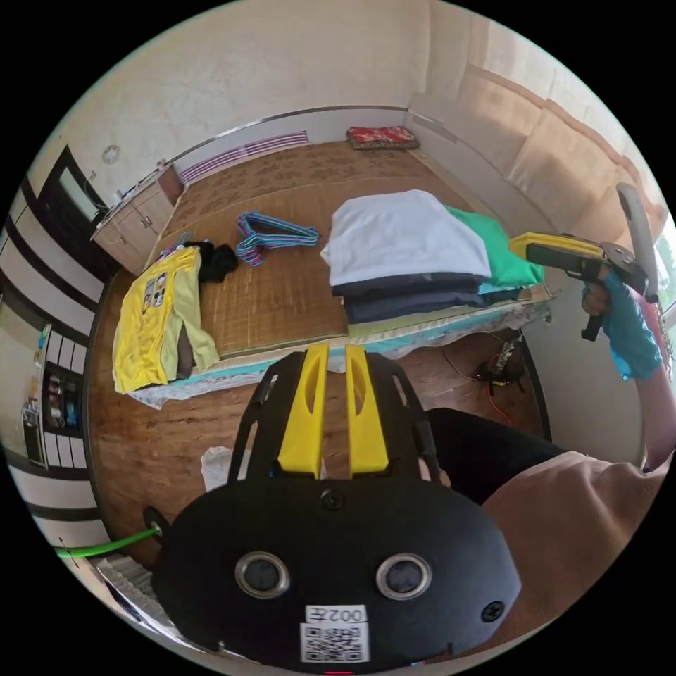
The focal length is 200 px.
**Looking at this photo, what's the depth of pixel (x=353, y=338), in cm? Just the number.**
74.9

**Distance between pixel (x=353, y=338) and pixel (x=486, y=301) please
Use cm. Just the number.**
52.6

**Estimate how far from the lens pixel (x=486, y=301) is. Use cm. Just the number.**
60.8

